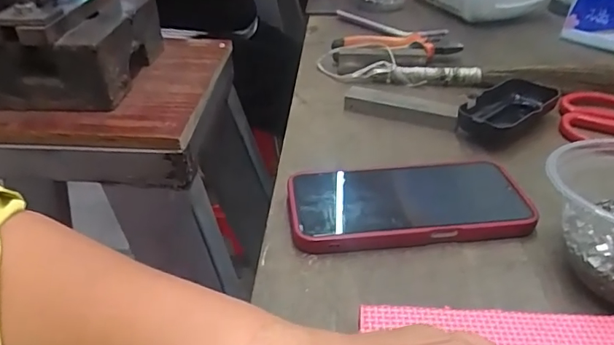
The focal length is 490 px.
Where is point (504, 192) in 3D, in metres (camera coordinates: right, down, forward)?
(0.143, 0.015, 0.359)

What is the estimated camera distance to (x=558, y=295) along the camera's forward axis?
30.3cm

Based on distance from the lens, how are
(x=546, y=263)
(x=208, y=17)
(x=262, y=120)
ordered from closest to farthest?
(x=546, y=263), (x=262, y=120), (x=208, y=17)

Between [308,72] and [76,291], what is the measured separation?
0.411 meters

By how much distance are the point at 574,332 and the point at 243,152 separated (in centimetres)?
63.4

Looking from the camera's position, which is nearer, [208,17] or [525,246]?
[525,246]

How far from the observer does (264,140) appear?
3.433 feet

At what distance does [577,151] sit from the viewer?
0.325 meters

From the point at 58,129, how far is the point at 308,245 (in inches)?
14.02

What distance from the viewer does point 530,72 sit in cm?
52.2

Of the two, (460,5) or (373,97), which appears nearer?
(373,97)

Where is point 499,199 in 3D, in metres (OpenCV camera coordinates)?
(0.136, 0.019, 0.350)

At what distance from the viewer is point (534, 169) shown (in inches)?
15.90

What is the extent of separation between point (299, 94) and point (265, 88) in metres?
0.373

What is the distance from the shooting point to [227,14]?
3.662 ft

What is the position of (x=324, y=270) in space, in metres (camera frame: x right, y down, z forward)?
(0.011, 0.063, 0.315)

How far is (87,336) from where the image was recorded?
0.654ft

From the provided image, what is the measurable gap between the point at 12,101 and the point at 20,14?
9.9cm

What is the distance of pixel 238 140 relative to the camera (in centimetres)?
80.7

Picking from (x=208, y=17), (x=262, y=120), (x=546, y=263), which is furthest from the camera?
(x=208, y=17)

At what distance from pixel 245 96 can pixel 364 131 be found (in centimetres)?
49.1

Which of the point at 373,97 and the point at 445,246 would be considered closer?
the point at 445,246

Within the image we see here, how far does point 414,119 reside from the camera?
46.9 centimetres
